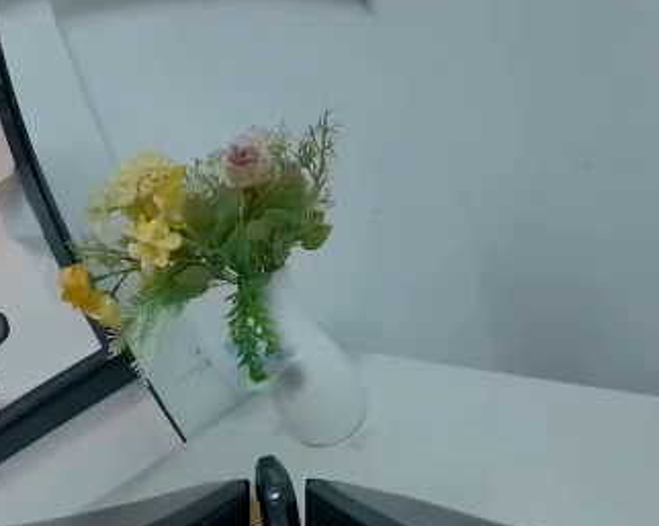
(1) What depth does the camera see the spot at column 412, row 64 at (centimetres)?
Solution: 93.7 cm
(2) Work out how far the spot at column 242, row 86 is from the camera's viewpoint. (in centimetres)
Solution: 63.1 cm
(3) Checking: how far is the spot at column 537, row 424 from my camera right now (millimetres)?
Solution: 232 mm
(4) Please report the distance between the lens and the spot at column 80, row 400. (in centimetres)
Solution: 52.7 cm
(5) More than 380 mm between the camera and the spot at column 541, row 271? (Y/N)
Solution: Y
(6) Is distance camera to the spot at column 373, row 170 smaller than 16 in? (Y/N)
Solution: N
